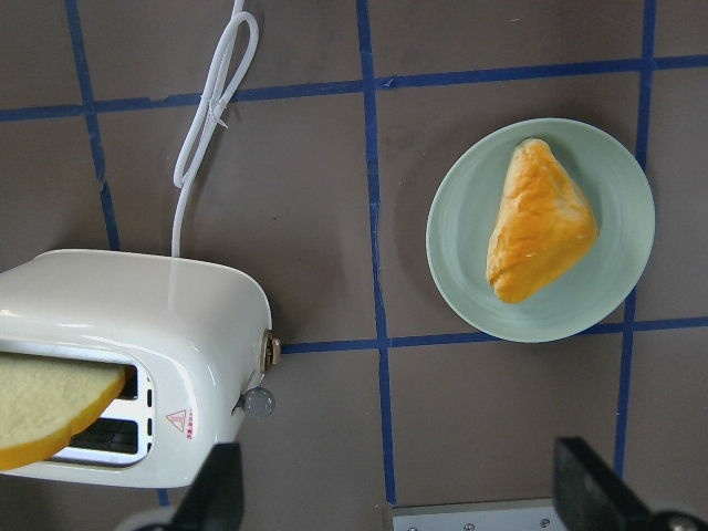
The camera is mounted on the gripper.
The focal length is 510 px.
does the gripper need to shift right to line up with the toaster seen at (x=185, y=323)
no
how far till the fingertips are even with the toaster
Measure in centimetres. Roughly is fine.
20
